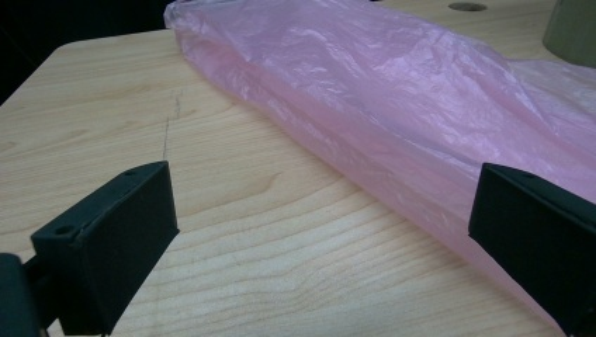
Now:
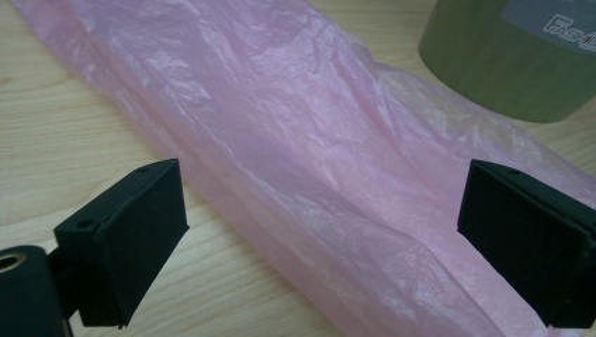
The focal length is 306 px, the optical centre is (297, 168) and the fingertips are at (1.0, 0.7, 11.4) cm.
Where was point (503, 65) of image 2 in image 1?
out of view
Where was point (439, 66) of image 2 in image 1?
[576, 54]
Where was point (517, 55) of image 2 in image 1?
out of view
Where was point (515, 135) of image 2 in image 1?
out of view
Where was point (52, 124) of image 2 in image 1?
[230, 136]
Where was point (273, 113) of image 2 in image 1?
[402, 109]
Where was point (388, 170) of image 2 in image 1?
[537, 155]
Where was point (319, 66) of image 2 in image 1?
[441, 68]
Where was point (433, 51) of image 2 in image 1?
[565, 41]
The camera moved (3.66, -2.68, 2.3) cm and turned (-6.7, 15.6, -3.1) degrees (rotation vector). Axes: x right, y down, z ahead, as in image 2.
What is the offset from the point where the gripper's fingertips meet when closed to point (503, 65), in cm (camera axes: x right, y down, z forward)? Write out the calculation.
Match in image 1: out of view, so can't triangulate
Depth ≈ 24.6 cm
Right of the camera ≈ 16.7 cm
Down from the camera ≈ -8.4 cm
Offset = (right, down, depth) - fingertips = (16.7, -8.4, 24.6) - (1.0, 0.7, 11.4) = (15.7, -9.1, 13.2) cm
Between the fingers? no
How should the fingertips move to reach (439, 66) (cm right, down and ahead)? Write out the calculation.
Match in image 1: (576, 54)
Lens distortion: small
Corrected for the turn = (576, 54) rotated by (6.7, -15.6, 3.1) degrees = (465, 48)
Shift in x = 465 - 439 = 26 px
Pixels from centre = 465 - 297 = 168 px
Depth = (focal length × move right - pixels from centre × move ahead) / shift = (306 × 3.66 - 168 × 2.3) / 26 = (1119.96 - 386.4) / 26 = 733.56 / 26 = 28.2 cm
Right of the camera = (x - centre x) × depth / focal length = (439 - 297) × 28.2 / 306 = 13.1 cm
Down from the camera = (y - centre y) × depth / focal length = (66 - 168) × 28.2 / 306 = -9.4 cm
Offset = (right, down, depth) - fingertips = (13.1, -9.4, 28.2) - (1.0, 0.7, 11.4) = (12.1, -10.1, 16.8) cm
Between the fingers? no
